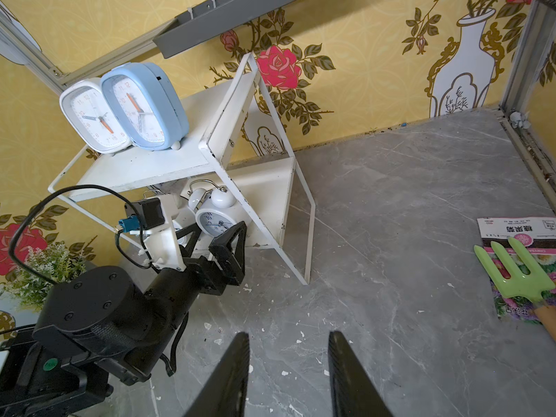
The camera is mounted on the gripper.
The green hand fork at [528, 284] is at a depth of 36 centimetres.
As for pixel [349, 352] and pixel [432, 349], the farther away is pixel [432, 349].
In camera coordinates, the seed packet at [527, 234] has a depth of 40 centimetres.
